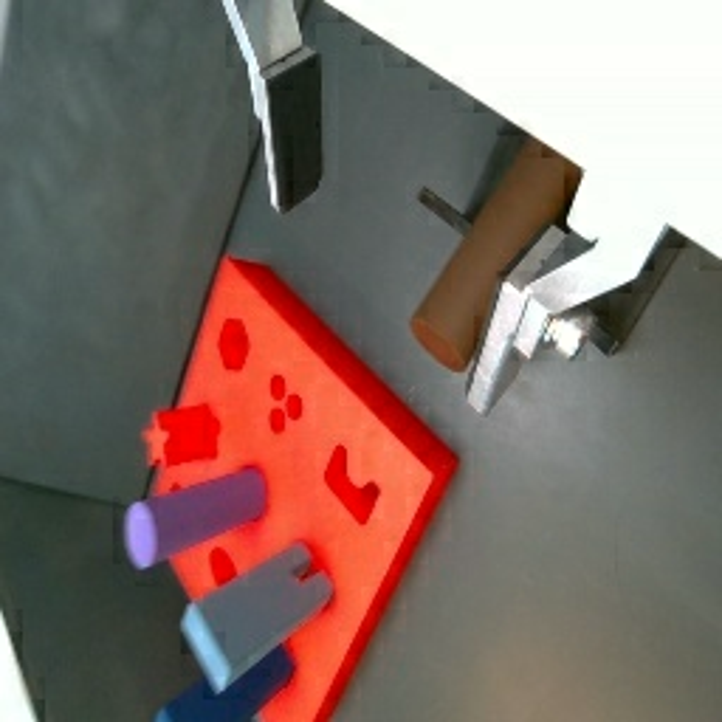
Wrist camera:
How far is point 582,221 located from point 351,32?
a. 334 mm b. 698 mm
-> a. 334 mm
How far back from the lens is point 582,221?
a. 61 mm b. 28 mm c. 42 mm d. 91 mm
-> d. 91 mm
Compute the depth of point 565,289 in camera coordinates.
a. 175 mm b. 54 mm c. 318 mm d. 97 mm
-> d. 97 mm
Tell me the distance between point 650,475 and point 77,404.
a. 529 mm b. 969 mm c. 289 mm d. 157 mm
-> a. 529 mm
Judge whether point 650,475 lies more than 400 mm away from the camera.
a. Yes b. No
-> b. No
